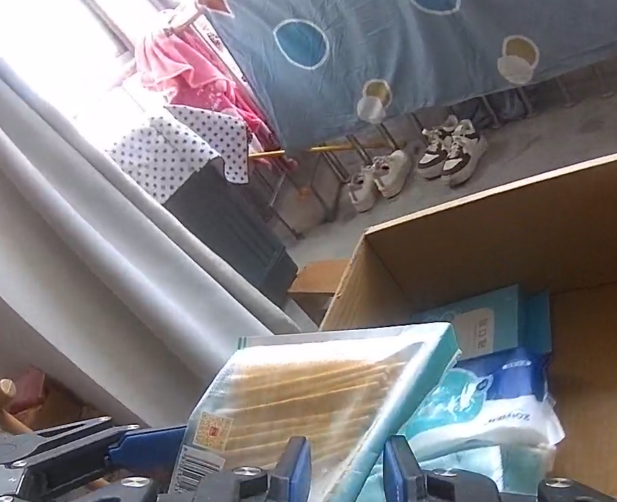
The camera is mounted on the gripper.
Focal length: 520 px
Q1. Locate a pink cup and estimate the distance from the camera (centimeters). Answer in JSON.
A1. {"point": null, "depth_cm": null}

